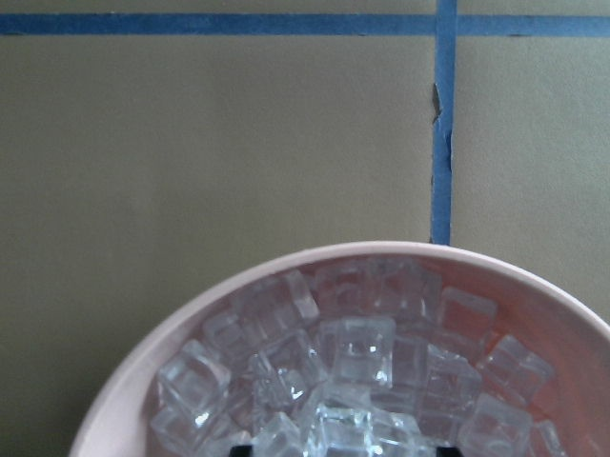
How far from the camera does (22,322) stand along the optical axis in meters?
0.227

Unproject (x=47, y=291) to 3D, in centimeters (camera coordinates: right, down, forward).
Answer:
(-13.3, 3.3, 22.6)

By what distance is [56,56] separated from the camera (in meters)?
0.216

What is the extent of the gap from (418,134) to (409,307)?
0.099m

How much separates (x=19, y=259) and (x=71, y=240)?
0.093ft

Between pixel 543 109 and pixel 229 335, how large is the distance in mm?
189

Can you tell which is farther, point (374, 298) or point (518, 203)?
point (518, 203)

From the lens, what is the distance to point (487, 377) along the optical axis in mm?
181

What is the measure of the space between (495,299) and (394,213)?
71mm

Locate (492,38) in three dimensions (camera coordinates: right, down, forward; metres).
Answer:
(0.093, -0.094, 0.220)

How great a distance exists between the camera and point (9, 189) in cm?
22.1

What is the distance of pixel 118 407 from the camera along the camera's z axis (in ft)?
0.480

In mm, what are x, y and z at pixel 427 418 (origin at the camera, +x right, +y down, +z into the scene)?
(49, 78, 178)

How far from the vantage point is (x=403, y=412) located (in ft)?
0.578

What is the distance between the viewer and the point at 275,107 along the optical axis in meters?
0.221

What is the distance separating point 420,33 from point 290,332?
159 mm

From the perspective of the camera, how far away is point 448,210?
0.745 ft

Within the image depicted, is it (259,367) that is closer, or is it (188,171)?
(259,367)

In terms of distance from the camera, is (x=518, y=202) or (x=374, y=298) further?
(x=518, y=202)

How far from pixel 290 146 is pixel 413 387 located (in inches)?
4.94

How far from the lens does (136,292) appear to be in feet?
0.746
